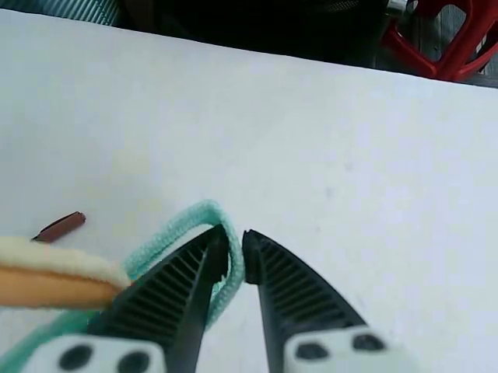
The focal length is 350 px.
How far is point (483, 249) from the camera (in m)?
0.30
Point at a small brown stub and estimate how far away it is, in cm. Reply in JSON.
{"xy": [59, 227], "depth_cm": 30.9}
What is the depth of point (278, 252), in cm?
11.7
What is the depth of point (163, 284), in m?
0.10
